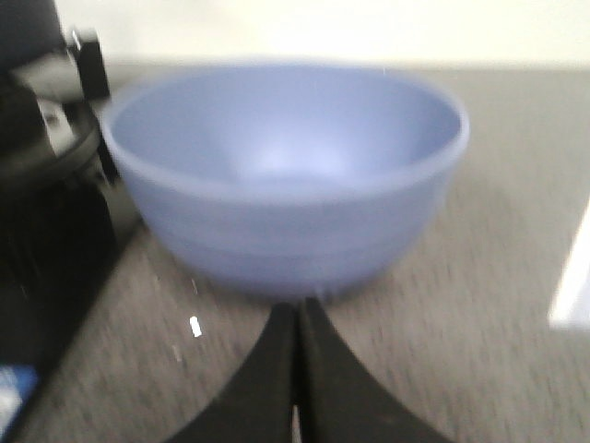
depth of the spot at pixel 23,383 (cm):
16
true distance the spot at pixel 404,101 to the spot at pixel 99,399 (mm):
190
